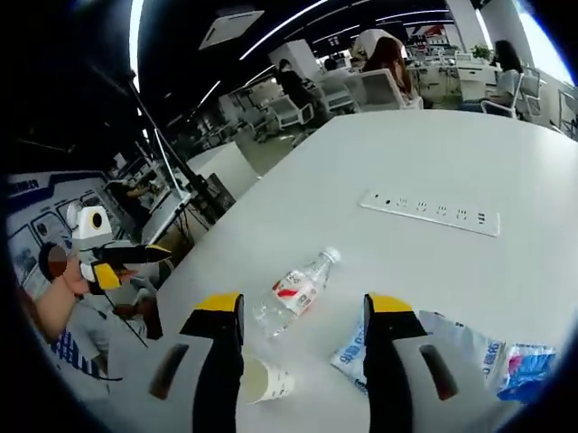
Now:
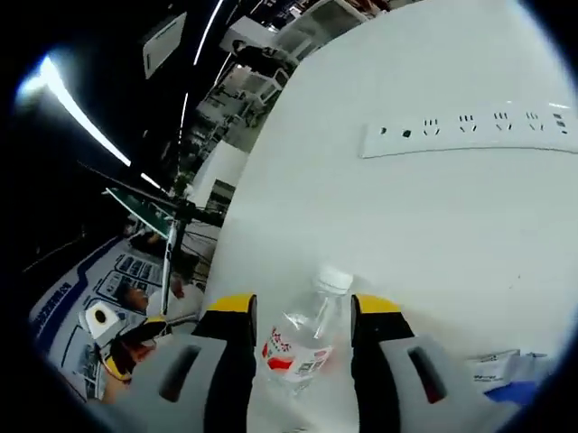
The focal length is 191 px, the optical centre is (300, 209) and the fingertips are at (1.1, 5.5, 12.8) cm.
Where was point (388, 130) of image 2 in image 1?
[379, 196]
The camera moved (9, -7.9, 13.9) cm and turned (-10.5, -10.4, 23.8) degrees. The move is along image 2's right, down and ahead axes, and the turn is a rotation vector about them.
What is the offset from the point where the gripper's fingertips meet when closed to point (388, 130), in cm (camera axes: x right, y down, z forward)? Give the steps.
Match in image 1: (379, 196)
Lens distortion: too large to triangulate
Depth ≈ 19.6 cm
Right of the camera ≈ 10.6 cm
Down from the camera ≈ -9.5 cm
Offset = (right, down, depth) - fingertips = (10.6, -9.5, 19.6) - (1.1, 5.5, 12.8) = (9.5, -15.0, 6.8) cm
Between the fingers? no
